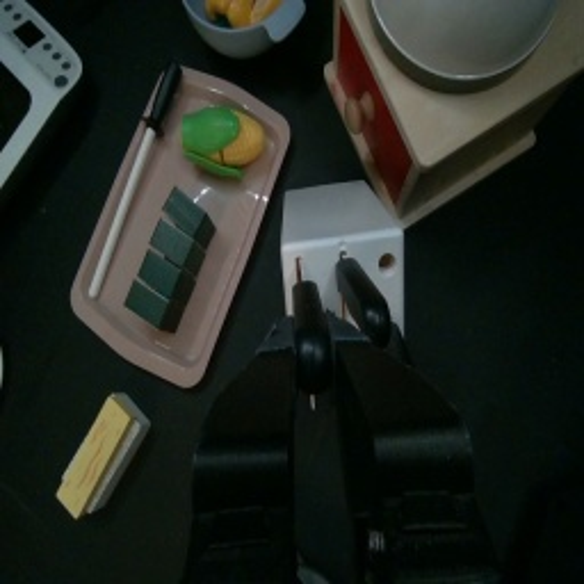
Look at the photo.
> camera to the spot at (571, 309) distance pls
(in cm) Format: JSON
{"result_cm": 31.8}
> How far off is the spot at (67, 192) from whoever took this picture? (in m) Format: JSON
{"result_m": 0.378}
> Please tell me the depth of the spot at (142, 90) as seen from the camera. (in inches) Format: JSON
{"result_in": 15.2}
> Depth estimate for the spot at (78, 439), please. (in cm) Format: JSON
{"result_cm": 33.8}
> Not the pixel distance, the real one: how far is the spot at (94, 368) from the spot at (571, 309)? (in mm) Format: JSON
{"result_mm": 446}
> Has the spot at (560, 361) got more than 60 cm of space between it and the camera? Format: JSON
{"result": false}
